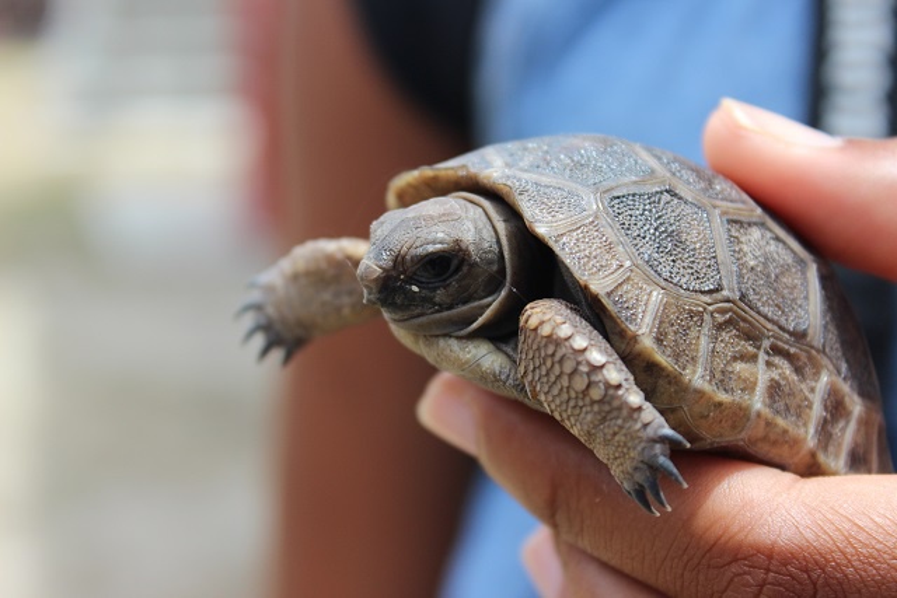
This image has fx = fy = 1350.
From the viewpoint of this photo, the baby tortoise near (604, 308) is 13.4 centimeters away.
